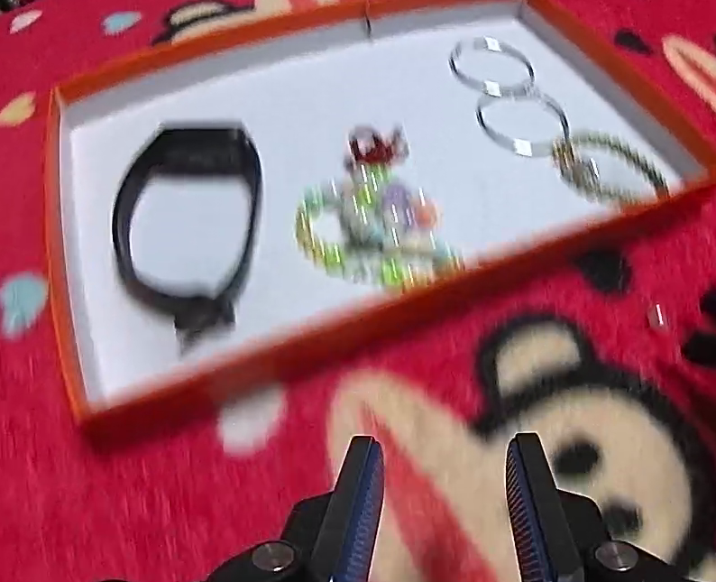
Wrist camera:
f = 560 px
- Compute the depth of point (438, 168) in camera coordinates.
A) 16 centimetres
B) 49 centimetres
C) 9 centimetres
D) 28 centimetres
- D
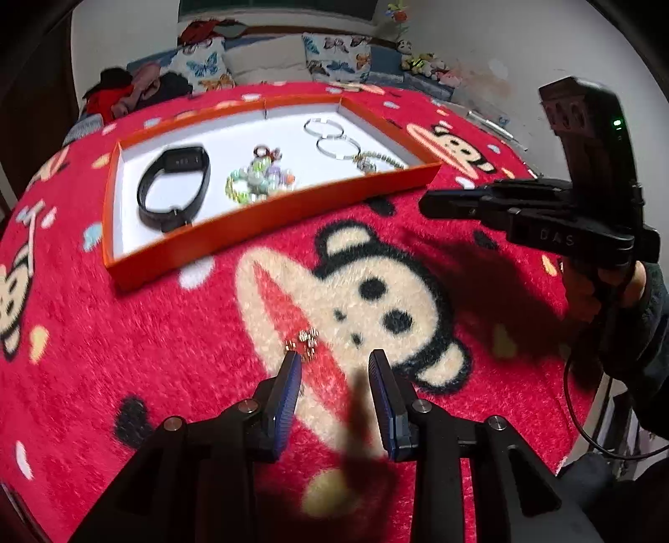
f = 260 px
- Compute the depth of point (215, 391) in camera coordinates.
A) 26 centimetres
B) 13 centimetres
- B
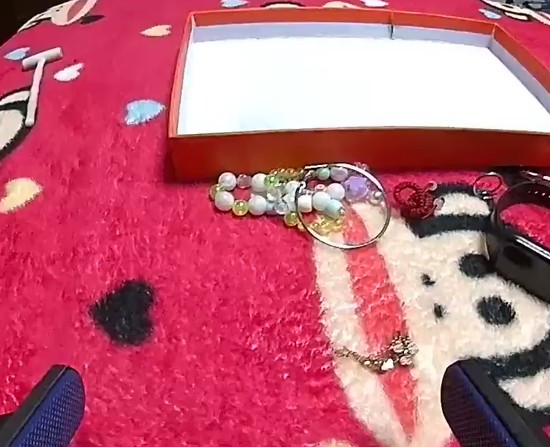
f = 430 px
- Compute the depth of point (342, 153) in camera coordinates.
A) 36 centimetres
B) 19 centimetres
C) 26 centimetres
- C
